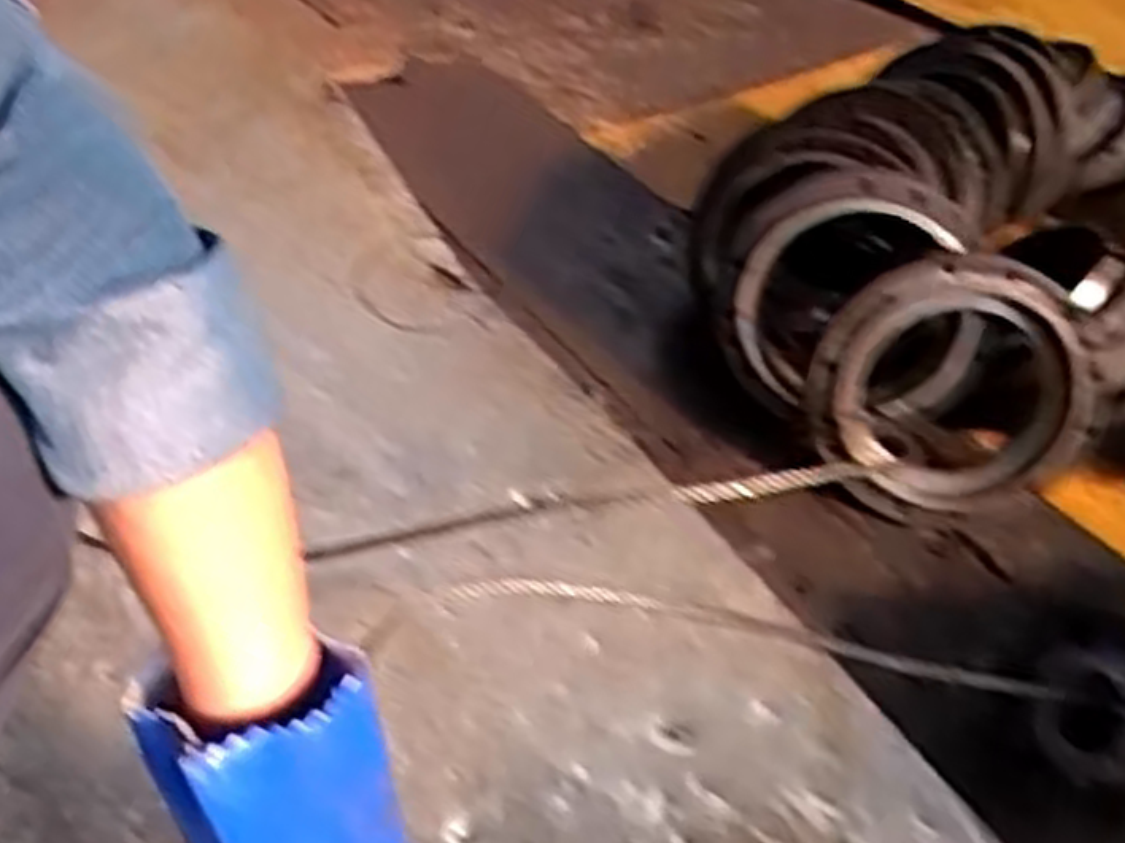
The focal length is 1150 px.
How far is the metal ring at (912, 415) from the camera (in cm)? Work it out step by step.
Edges: (804, 388), (1103, 390)
Physical size ≈ 21.6 cm
Apparent size = √((1103 − 804)² + (390 − 388)²) = 299 px
Depth = focal length × physical size ÷ apparent size = 1150 × 21.6 ÷ 299 = 83.1 cm
